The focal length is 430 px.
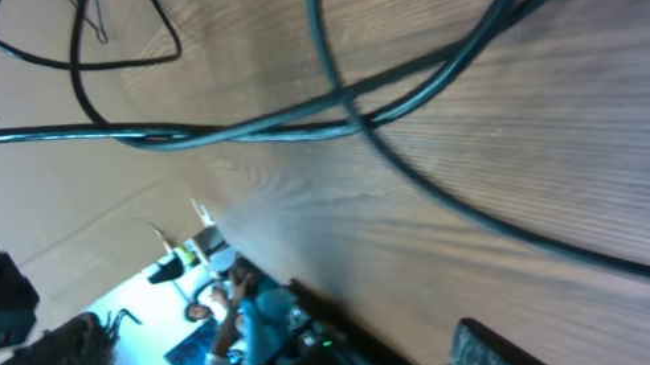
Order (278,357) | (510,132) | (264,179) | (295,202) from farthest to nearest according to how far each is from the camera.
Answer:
1. (278,357)
2. (264,179)
3. (295,202)
4. (510,132)

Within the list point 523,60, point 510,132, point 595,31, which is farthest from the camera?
point 510,132

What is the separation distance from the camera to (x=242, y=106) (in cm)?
35.3

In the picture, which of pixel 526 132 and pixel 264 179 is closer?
pixel 526 132

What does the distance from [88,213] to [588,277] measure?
85.9 cm

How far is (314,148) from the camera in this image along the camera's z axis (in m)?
0.291

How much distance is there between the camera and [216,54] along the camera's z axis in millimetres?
334

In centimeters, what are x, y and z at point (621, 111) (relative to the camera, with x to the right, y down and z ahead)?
(8.1, -1.9, 12.4)

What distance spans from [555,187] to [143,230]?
0.862 metres

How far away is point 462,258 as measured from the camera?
0.227 m

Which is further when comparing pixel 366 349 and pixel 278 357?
pixel 278 357

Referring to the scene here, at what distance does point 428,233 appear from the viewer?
239 millimetres

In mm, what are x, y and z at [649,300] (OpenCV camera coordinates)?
(108, 40, 154)

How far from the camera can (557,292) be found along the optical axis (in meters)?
0.186

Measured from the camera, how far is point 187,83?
0.450 m

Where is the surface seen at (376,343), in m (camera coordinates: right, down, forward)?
(0.050, 0.159, 0.432)

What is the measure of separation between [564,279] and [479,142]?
6.5 cm

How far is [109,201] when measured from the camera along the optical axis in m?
0.832

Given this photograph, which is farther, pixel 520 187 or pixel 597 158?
pixel 520 187

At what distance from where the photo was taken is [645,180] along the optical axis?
0.428ft

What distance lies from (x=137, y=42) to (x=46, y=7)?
399mm

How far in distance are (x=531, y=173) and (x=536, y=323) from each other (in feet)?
0.289

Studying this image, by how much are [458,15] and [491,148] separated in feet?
0.170
